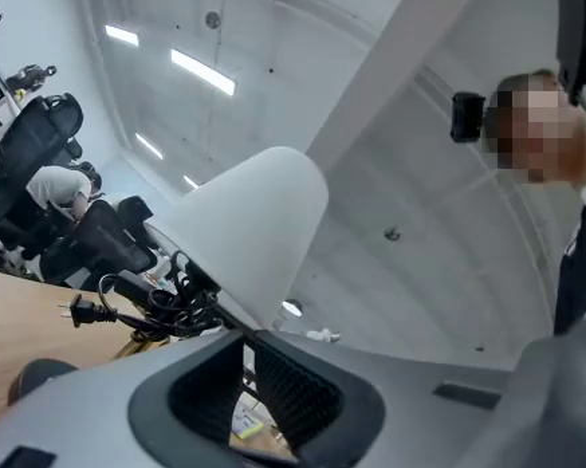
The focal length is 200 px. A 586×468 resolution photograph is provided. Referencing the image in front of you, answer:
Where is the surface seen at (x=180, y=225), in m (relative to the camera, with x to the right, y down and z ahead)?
(-0.080, -0.006, 0.131)

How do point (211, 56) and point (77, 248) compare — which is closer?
point (77, 248)

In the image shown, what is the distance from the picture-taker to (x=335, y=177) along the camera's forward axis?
3.258 m

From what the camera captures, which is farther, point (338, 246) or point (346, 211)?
point (338, 246)

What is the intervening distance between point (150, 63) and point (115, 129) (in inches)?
103.36

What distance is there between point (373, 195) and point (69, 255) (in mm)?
3541

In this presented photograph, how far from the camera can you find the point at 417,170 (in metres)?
2.473

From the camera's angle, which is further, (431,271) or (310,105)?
(431,271)

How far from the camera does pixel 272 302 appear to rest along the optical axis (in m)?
0.162

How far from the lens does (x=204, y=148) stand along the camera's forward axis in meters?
4.561

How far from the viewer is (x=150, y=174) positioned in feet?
17.260

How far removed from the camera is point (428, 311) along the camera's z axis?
4.153 metres

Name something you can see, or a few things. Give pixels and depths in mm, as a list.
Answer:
- shade (250, 227): 153 mm

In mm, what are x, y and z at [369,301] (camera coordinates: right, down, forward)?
(2008, 1704, 5156)

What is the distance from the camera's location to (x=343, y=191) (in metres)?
3.362

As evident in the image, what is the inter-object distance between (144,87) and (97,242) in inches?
218.21

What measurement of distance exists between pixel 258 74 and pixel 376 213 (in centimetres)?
283.3

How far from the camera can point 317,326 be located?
7.047 meters
